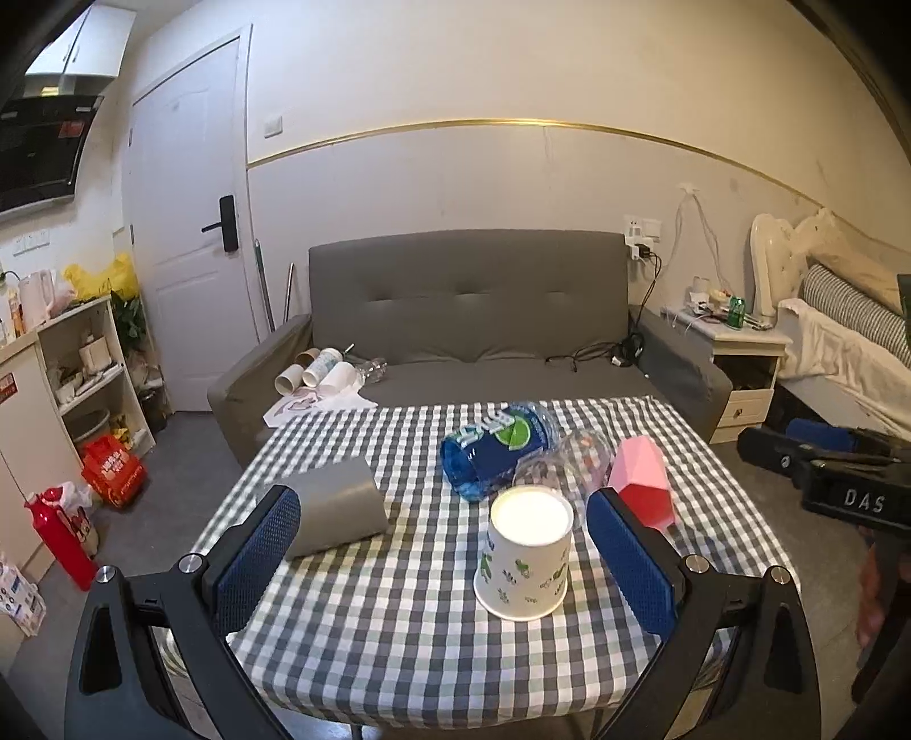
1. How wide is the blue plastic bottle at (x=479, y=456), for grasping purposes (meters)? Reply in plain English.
To fit around the blue plastic bottle at (x=479, y=456), the fingers should spread 0.059 m.
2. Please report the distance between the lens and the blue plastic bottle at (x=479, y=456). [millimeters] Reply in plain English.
Measured from the camera, the blue plastic bottle at (x=479, y=456) is 303 mm away.
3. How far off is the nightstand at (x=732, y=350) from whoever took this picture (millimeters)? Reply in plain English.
The nightstand at (x=732, y=350) is at a depth of 893 mm.
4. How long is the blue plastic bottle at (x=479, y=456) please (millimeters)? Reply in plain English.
At full length, the blue plastic bottle at (x=479, y=456) measures close to 124 mm.
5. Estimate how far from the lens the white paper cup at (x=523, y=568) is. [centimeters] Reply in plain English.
The camera sees the white paper cup at (x=523, y=568) at a depth of 18.9 cm.
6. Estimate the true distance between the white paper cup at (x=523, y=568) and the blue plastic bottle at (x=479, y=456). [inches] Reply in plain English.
The Euclidean distance from the white paper cup at (x=523, y=568) to the blue plastic bottle at (x=479, y=456) measures 5.0 in.
